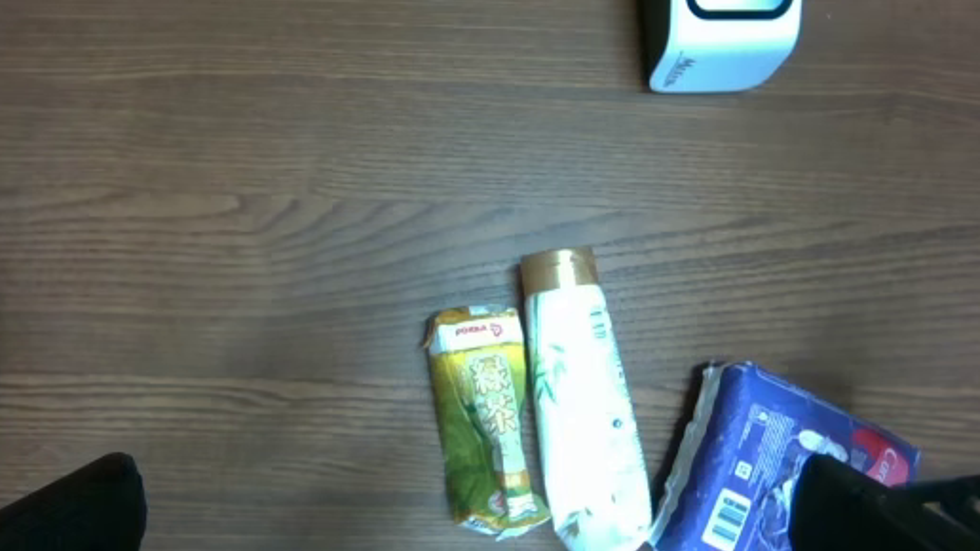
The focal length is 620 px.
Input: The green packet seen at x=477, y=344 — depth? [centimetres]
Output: 37.1 centimetres
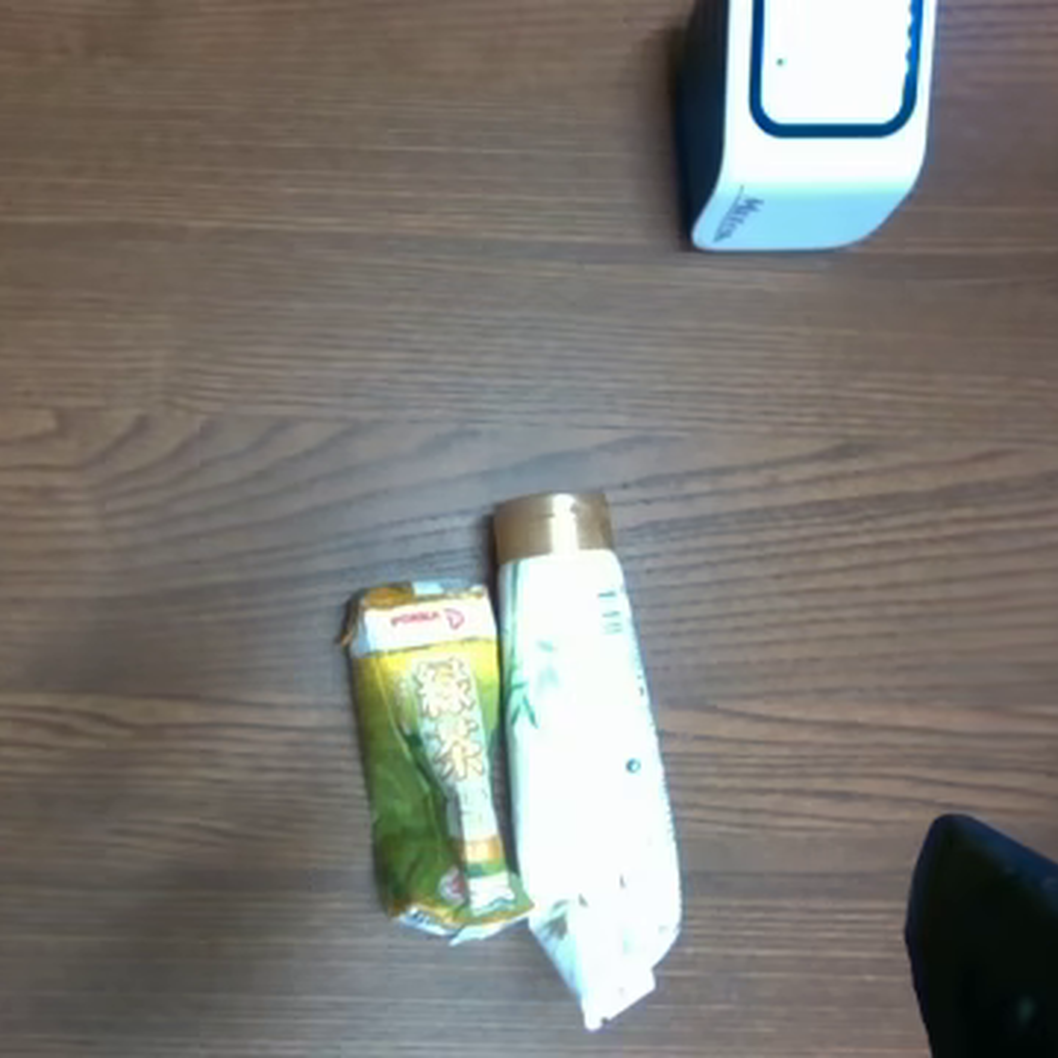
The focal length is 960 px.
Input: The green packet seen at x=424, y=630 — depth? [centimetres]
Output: 37.4 centimetres
